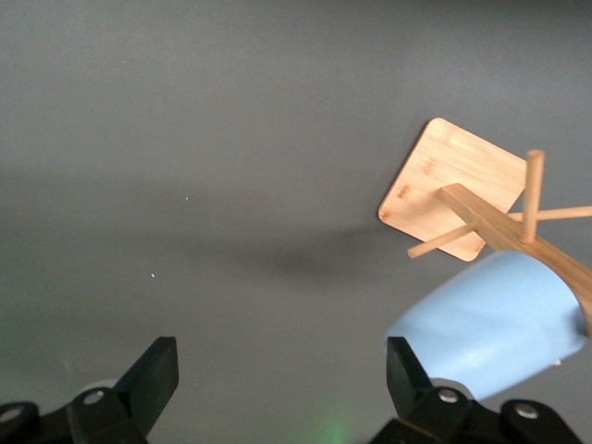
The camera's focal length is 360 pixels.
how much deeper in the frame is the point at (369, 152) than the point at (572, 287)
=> About 27.3cm.
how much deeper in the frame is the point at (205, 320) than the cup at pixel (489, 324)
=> About 40.0cm.
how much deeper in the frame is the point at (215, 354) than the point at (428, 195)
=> About 12.9cm.
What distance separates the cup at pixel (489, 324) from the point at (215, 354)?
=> About 52.3cm.
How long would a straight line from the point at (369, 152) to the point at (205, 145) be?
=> About 23.5cm.
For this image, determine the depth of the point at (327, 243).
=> About 54.7cm.
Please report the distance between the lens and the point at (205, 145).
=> About 51.8cm.
